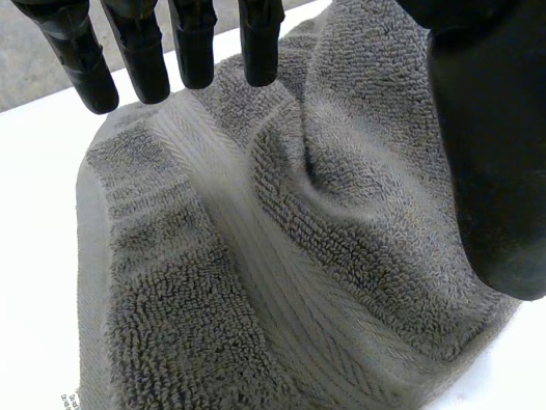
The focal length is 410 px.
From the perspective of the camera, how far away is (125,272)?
0.173 m

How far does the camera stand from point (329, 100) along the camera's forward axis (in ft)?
0.666

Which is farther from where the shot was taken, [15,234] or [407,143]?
[15,234]

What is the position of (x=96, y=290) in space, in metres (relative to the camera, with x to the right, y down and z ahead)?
(-0.076, 0.037, 0.174)

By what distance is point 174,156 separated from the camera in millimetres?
257

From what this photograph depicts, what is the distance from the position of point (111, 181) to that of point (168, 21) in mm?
473

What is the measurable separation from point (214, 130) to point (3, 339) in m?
0.154

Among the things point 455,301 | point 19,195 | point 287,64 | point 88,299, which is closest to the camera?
point 455,301

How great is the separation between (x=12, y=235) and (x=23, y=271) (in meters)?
0.054

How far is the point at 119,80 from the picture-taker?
1.929 feet

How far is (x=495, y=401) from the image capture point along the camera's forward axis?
12.0cm

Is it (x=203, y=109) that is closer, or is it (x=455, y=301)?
(x=455, y=301)

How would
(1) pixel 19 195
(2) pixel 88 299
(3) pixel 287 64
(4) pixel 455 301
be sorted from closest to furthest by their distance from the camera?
(4) pixel 455 301 < (2) pixel 88 299 < (3) pixel 287 64 < (1) pixel 19 195

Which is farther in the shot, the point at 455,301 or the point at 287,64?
the point at 287,64

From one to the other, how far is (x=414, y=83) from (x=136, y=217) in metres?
0.153

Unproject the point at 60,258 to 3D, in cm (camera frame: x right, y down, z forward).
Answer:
(-12.4, 3.2, 23.6)

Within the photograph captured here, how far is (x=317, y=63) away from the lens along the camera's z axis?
0.212 m

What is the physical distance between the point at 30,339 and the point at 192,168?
12.1cm

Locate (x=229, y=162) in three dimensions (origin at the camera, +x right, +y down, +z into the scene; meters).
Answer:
(-0.024, -0.024, 0.230)

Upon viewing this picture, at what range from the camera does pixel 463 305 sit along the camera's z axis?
123 mm

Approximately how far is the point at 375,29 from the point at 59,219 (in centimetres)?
23.1

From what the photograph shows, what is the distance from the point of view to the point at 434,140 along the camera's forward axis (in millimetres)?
167

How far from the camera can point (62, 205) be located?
0.297 meters
